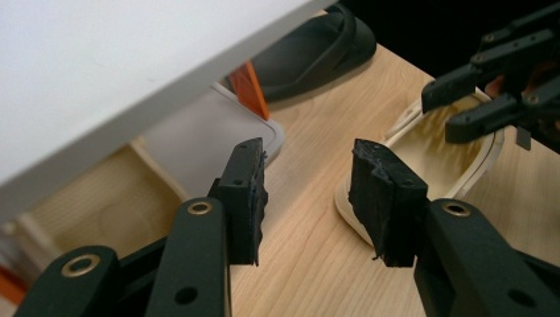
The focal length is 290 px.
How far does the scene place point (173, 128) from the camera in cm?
28.0

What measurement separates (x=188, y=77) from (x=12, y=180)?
0.056 meters

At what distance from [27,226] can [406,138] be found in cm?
30.1

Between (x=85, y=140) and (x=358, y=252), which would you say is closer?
(x=85, y=140)

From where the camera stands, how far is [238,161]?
91mm

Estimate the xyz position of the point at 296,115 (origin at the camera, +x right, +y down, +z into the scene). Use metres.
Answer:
(0.019, -0.051, 0.344)

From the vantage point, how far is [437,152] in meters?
0.288

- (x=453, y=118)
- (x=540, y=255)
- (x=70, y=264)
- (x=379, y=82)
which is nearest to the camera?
(x=70, y=264)

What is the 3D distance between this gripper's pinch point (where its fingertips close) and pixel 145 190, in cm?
13.4

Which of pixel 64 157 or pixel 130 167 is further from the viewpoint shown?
pixel 130 167

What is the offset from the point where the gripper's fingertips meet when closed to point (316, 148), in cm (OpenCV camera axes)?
(3.0, -1.3, 20.9)

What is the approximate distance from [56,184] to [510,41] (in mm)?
279

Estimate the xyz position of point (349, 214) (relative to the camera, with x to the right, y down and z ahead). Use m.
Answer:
(0.065, 0.053, 0.268)

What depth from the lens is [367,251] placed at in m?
0.265

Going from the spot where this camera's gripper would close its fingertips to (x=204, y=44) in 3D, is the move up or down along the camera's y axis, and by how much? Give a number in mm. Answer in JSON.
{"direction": "up", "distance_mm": 44}

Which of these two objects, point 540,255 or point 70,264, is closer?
point 70,264

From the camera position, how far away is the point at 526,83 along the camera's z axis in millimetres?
218

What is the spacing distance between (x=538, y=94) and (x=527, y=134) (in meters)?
0.354

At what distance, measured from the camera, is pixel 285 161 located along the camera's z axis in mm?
301

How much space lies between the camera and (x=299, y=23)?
0.151 metres

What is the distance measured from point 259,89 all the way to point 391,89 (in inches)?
8.96

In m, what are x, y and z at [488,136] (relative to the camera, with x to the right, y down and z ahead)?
(0.178, -0.019, 0.243)

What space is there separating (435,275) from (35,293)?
0.085 metres

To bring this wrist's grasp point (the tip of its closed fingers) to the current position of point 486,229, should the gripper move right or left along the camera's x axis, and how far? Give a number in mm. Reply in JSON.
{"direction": "right", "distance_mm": 36}

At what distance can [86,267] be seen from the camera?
59 millimetres

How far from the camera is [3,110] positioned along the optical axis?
7.3cm

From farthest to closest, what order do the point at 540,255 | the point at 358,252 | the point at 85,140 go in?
the point at 540,255 → the point at 358,252 → the point at 85,140
